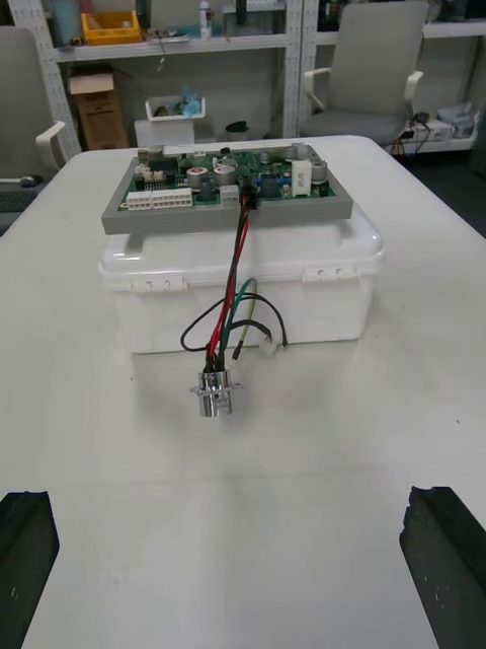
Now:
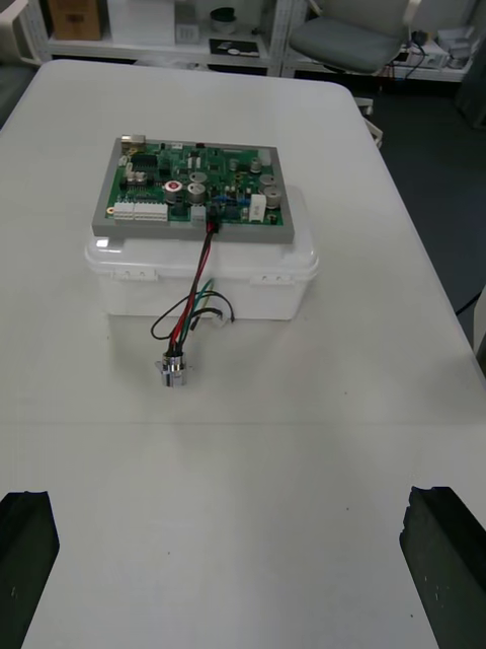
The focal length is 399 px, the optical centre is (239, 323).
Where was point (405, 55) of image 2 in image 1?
[411, 133]
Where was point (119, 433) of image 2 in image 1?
[146, 496]
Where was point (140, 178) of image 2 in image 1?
[159, 177]
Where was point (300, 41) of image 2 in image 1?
[310, 130]
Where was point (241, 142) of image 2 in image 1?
hidden
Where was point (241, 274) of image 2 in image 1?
[290, 269]
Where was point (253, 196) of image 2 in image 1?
[295, 163]
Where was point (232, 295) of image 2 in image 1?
[281, 306]
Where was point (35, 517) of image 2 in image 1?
on the gripper
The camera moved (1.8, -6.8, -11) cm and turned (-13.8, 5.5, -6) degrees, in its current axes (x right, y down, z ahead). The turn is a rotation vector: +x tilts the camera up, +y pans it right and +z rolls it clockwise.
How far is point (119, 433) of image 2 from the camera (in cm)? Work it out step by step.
In image 1: (146, 496)
Lens distortion: small
Corrected for the turn = (146, 496) rotated by (13.8, -5.5, 6) degrees = (100, 382)
Shift in y = 382 - 433 = -51 px
Pixels from centre = 382 - 323 = 59 px
Depth = (focal length · move down - pixels from centre · move ahead) / shift = (399 · (-6.8) - 59 · (-11)) / (-51) = (-2713.2 - (-649)) / (-51) = -2064.2 / (-51) = 40.5 cm
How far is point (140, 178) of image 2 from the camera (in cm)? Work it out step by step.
In image 1: (159, 177)
Lens distortion: small
Corrected for the turn = (159, 177) rotated by (13.8, -5.5, 6) degrees = (128, 38)
Shift in y = 38 - 178 = -140 px
Pixels from centre = 38 - 323 = -285 px
Depth = (focal length · move down - pixels from centre · move ahead) / shift = (399 · (-6.8) - (-285) · (-11)) / (-140) = (-2713.2 - 3135) / (-140) = -5848.2 / (-140) = 41.8 cm
